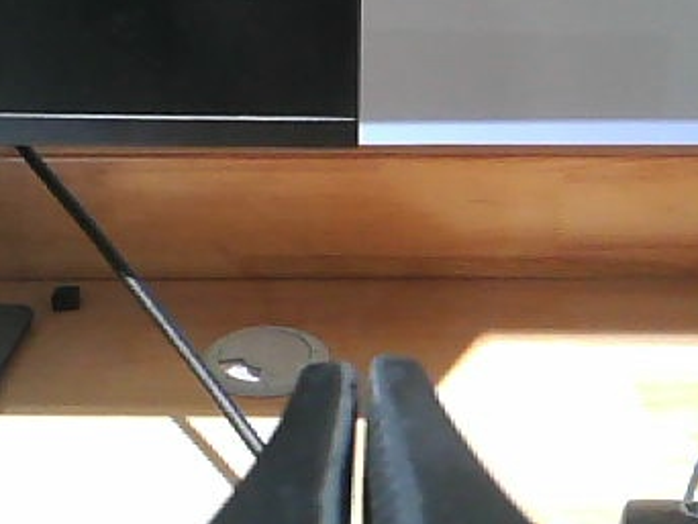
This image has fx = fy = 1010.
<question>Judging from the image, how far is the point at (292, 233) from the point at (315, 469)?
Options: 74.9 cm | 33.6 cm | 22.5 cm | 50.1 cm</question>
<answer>50.1 cm</answer>
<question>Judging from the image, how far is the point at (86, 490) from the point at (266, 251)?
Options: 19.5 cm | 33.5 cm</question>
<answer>19.5 cm</answer>
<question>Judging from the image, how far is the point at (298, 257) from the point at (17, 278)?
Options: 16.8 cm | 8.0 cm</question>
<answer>16.8 cm</answer>
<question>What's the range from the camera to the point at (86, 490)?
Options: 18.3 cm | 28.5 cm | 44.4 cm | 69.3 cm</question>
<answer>44.4 cm</answer>
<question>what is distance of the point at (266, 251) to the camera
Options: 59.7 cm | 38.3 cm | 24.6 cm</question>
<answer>59.7 cm</answer>
